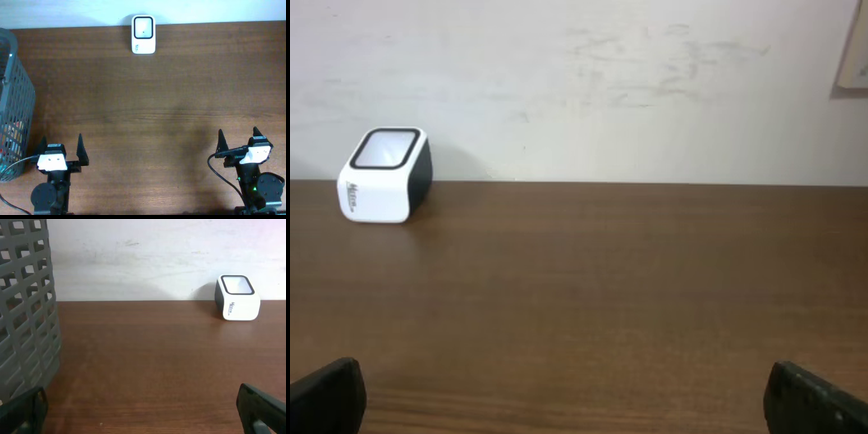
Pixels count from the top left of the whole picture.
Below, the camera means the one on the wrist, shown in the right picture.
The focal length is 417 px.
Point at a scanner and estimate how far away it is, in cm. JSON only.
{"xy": [386, 173], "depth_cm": 50.3}
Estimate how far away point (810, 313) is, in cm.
36.8
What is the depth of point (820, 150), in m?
0.60
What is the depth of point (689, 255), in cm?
45.3
